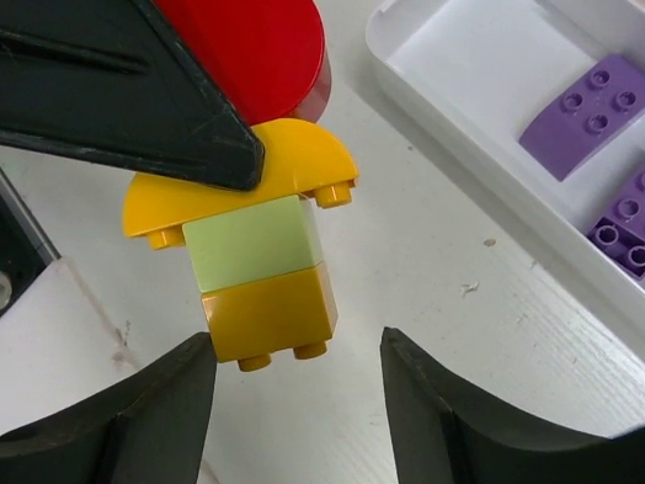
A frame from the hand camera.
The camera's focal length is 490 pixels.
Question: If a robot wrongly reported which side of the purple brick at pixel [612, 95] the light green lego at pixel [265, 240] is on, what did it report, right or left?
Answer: right

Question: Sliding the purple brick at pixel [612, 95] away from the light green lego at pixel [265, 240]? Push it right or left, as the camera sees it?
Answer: right

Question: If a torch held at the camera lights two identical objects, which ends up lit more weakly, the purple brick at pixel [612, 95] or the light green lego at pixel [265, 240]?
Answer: the purple brick

